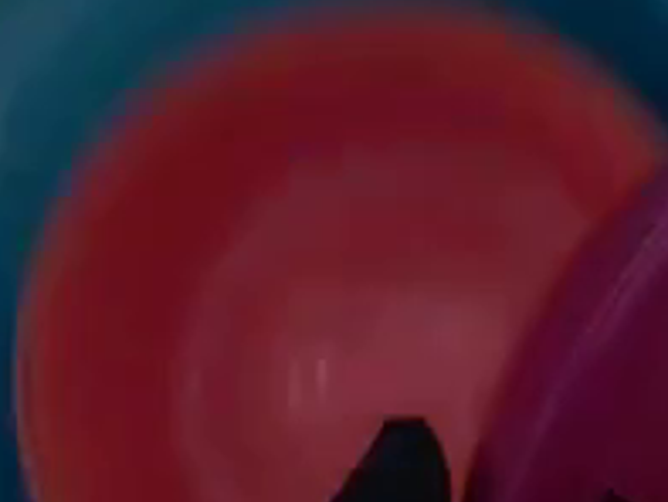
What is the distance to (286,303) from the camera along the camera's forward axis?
194 millimetres

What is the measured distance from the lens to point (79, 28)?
21.9 cm

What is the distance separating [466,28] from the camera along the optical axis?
0.18 metres

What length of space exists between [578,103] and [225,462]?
8.4 centimetres

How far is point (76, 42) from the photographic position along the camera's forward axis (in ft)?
0.72

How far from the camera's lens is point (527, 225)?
18.5 centimetres

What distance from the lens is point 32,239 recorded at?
215mm

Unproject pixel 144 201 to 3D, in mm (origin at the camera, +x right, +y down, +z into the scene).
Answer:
(-33, -8, 191)

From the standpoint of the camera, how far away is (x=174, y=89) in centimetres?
19.0

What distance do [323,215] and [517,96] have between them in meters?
0.04

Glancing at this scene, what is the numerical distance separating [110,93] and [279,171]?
0.148ft

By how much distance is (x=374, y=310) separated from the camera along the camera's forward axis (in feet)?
0.63

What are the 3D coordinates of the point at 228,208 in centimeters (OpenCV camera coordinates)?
(-1.8, -0.7, 19.4)

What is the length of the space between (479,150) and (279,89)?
0.118 feet

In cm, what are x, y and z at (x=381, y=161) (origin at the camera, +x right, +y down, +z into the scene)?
(0.8, -1.5, 19.1)

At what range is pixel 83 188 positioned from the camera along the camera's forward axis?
188mm

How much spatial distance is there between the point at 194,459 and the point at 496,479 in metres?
0.11

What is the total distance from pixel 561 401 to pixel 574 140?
4.08 inches
